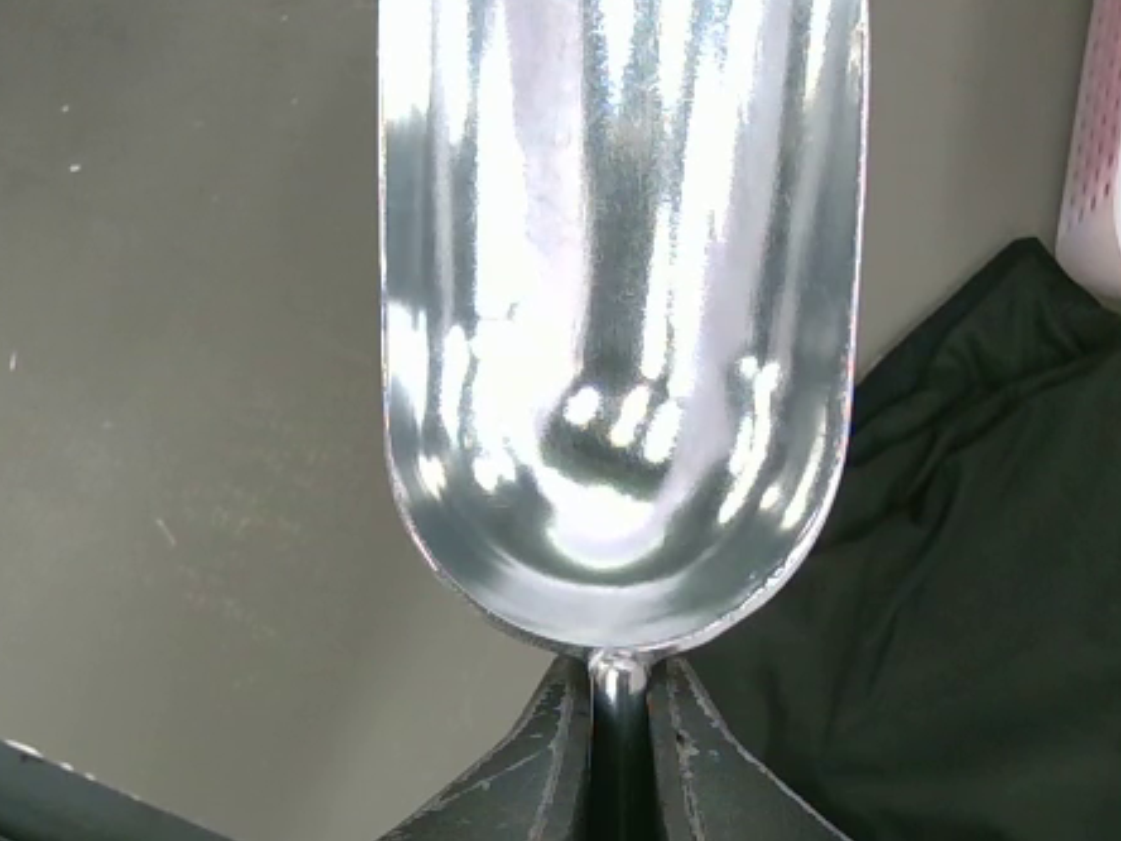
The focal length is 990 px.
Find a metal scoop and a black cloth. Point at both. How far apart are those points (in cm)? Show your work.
Metal scoop: pixel (622, 114), depth ≈ 11.7 cm
Black cloth: pixel (1054, 652), depth ≈ 37.5 cm
Difference across the image ≈ 18.1 cm
Depth difference = 37.5 − 11.7 = 25.8 cm
Total distance = √(difference across the image² + depth difference²) = √(18.1² + 25.8²) = 31.5 cm
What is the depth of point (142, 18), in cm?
34.9
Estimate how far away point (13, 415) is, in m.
0.346
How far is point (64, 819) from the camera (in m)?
0.358
